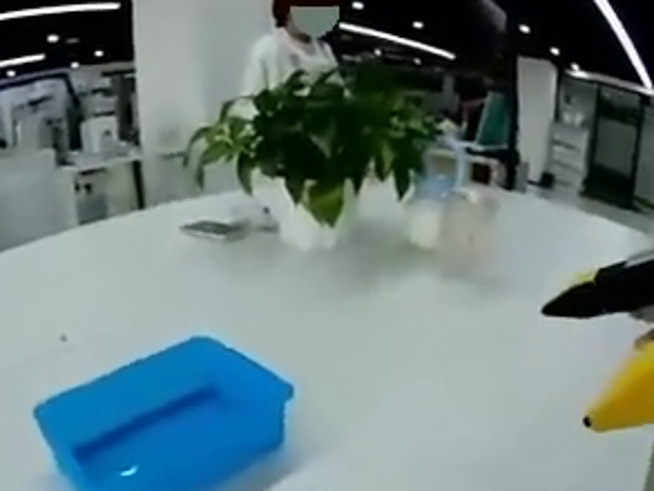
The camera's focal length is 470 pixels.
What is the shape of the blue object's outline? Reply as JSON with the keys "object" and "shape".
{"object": "blue container", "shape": "rectangular"}
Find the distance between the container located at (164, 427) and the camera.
35cm
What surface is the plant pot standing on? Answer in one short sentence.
It is standing on a white tabletop.
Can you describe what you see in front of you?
I see a white table with an open blue plastic container on it and a leafy green plant in a white pot farther back. A person in a light-coloured top is behind the plant, in what looks like an indoor workspace with strip lights overhead. Black and yellow pointed tips reach in from the right edge and are probably part of my gripper.
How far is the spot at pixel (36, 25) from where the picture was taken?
412cm
